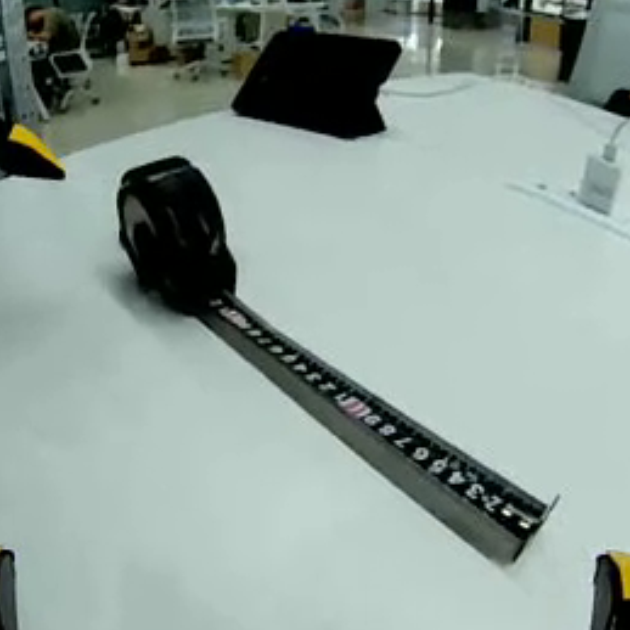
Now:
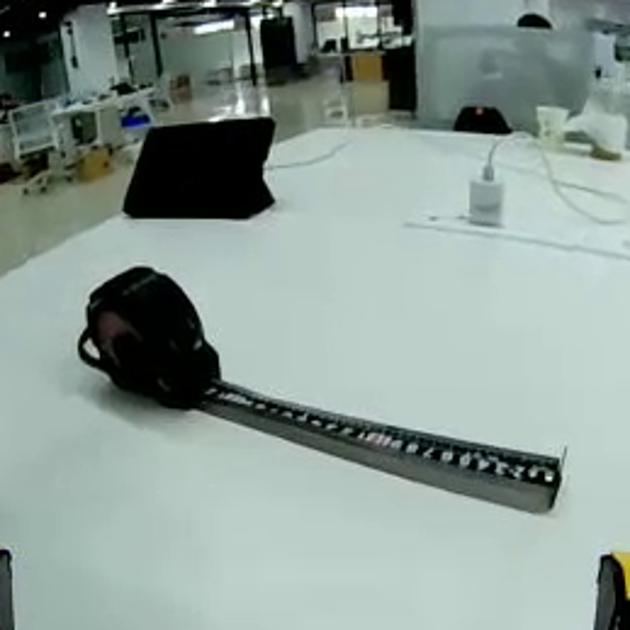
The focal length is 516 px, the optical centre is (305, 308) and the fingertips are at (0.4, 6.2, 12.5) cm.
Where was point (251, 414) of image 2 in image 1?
[245, 339]
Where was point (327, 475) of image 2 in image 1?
[299, 433]
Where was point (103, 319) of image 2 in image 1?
[127, 203]
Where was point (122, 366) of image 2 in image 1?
[139, 255]
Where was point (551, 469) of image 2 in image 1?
[531, 516]
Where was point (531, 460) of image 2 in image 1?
[513, 496]
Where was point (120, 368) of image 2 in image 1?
[137, 257]
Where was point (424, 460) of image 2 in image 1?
[395, 450]
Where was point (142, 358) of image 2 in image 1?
[154, 251]
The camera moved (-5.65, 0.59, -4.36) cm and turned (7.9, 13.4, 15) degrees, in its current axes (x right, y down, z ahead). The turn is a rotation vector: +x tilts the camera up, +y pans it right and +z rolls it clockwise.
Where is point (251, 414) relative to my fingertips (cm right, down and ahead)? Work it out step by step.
In image 1: (245, 339)
Lens distortion: small
With the camera's turn undone = (245, 339) rotated by (-7.9, -13.4, -15) degrees = (136, 447)
Disparity in x = 136 - 251 = -115 px
Pixels from centre = 136 - 305 = -169 px
Depth = (focal length · move right - pixels from centre · move ahead) / disparity = (516 · (-5.65) - (-169) · (-4.36)) / (-115) = (-2915.4 - 736.84) / (-115) = -3652.24 / (-115) = 31.8 cm
Right of the camera ≈ -3.4 cm
Down from the camera ≈ 6.7 cm
Offset = (right, down, depth) - fingertips = (-3.4, 6.7, 31.8) - (0.4, 6.2, 12.5) = (-3.8, 0.5, 19.3) cm
Between the fingers? no
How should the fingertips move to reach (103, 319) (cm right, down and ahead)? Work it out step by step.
In image 1: (127, 203)
Lens distortion: small
With the camera's turn undone = (127, 203) rotated by (-7.9, -13.4, -15) degrees = (-33, 338)
Disparity in x = -33 - 103 = -136 px
Pixels from centre = -33 - 305 = -338 px
Depth = (focal length · move right - pixels from centre · move ahead) / disparity = (516 · (-5.65) - (-338) · (-4.36)) / (-136) = (-2915.4 - 1473.68) / (-136) = -4389.08 / (-136) = 32.3 cm
Right of the camera ≈ -13.4 cm
Down from the camera ≈ 0.8 cm
Offset = (right, down, depth) - fingertips = (-13.4, 0.8, 32.3) - (0.4, 6.2, 12.5) = (-13.8, -5.4, 19.8) cm
Between the fingers? no
